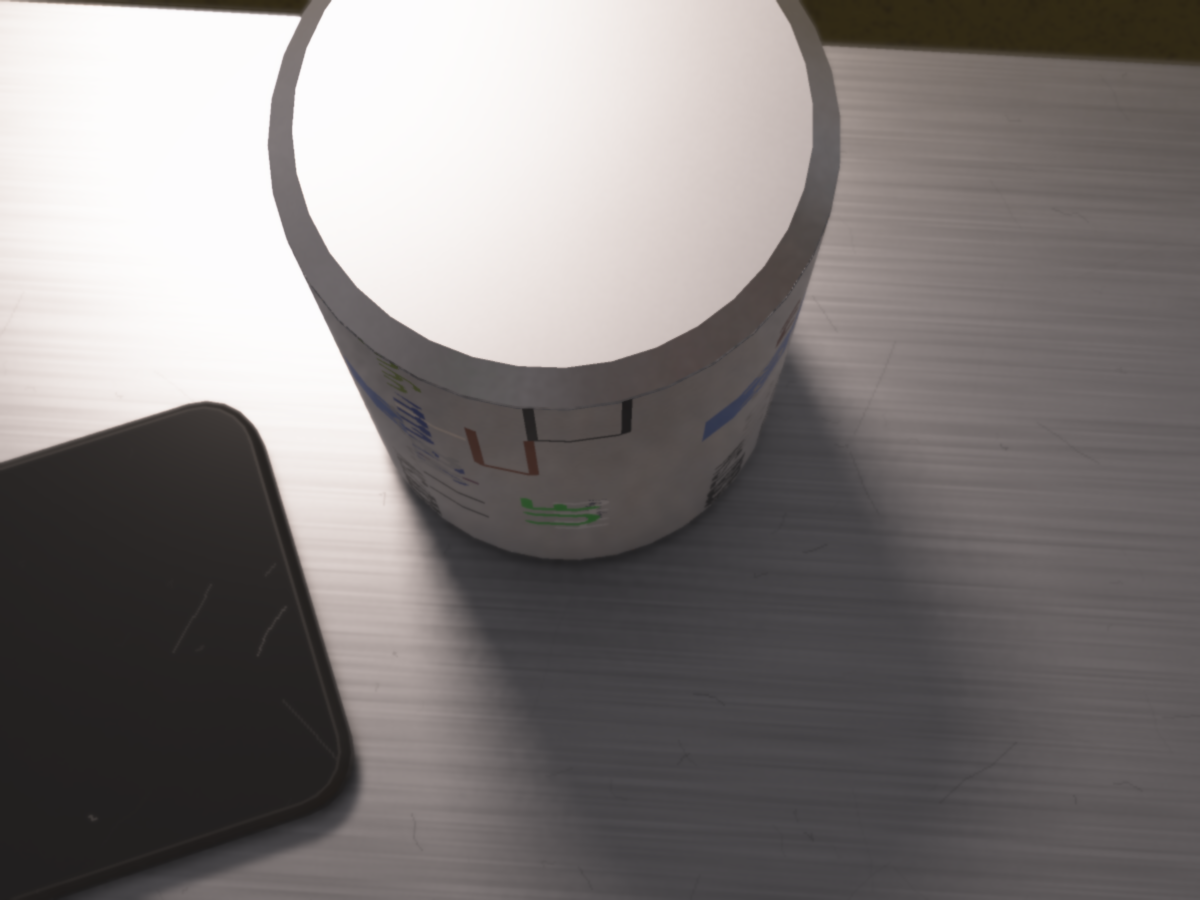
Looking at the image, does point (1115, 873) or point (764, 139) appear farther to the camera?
point (1115, 873)

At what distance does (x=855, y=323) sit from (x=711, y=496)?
0.154ft

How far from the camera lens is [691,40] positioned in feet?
0.791

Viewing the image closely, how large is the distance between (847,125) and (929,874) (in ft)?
0.455

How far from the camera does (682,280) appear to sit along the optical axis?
233 millimetres

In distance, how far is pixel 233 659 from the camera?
324 millimetres

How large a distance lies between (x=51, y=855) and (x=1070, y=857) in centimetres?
17.3

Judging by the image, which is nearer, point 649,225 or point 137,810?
point 649,225

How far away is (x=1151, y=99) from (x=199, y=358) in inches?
7.30

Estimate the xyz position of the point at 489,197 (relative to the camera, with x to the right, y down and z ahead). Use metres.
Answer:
(-0.014, -0.032, 0.236)

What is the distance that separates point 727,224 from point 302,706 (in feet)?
0.431

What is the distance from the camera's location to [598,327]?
0.761 feet

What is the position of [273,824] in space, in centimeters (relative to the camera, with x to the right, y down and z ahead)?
(-5.5, 6.4, 32.0)

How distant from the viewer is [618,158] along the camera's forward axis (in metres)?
0.237

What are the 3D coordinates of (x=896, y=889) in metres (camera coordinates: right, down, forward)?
(0.051, 0.075, 0.323)

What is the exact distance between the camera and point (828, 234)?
0.351 m

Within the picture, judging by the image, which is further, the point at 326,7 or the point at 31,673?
the point at 31,673

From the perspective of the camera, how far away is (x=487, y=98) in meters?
0.239

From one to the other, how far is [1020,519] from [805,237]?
119mm

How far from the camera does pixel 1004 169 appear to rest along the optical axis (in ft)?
1.162

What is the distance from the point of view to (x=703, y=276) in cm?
23.3
